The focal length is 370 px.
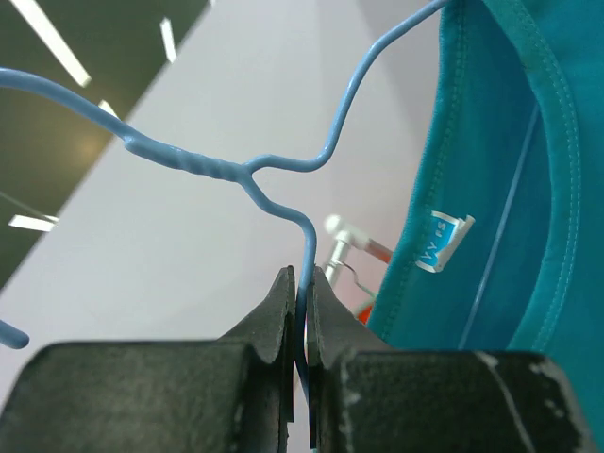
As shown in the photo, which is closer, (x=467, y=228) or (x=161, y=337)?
(x=467, y=228)

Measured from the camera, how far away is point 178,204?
65.8cm

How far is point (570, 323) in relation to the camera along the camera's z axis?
0.503 feet

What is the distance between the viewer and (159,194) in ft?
2.13

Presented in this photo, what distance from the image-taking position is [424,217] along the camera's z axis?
0.15m

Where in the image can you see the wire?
[280, 209]

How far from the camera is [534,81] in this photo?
152 millimetres

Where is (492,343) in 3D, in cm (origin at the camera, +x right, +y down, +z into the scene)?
(8.9, 5.6, 17.7)

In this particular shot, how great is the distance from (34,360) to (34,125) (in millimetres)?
800

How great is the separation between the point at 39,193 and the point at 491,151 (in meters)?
0.74

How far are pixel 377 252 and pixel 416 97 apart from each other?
1.384 feet

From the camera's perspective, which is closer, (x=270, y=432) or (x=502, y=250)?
(x=270, y=432)

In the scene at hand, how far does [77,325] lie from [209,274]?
23.0 cm

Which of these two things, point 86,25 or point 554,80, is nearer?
point 554,80

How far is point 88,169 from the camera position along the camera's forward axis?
2.196ft

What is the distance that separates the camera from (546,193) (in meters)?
0.17

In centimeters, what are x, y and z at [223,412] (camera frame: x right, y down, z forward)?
(-0.7, 1.5, 3.0)

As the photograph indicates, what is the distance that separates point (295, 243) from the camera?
70.7 cm
